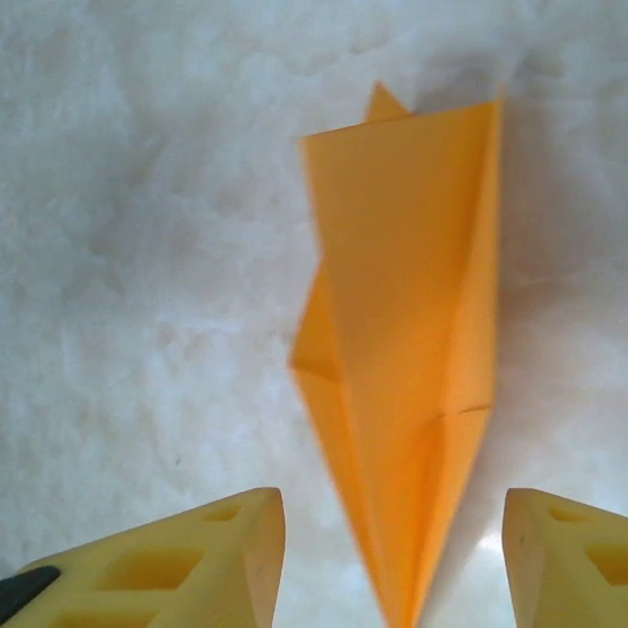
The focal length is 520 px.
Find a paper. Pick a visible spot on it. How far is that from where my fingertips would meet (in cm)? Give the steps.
Where the fingertips would meet: at (395, 514), depth ≈ 9.3 cm
Paper: at (395, 349), depth ≈ 15.2 cm
Forward = object depth - fingertip depth = 15.2 - 9.3 = 5.9 cm
Right of the fingertips ≈ 0.1 cm
Down from the fingertips ≈ -2.6 cm
Total distance = √(forward² + right² + down²) = √(5.9² + 0.1² + (-2.6)²) = 6.4 cm
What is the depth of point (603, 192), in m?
0.149
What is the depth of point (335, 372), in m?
0.153
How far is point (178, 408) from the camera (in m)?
0.277
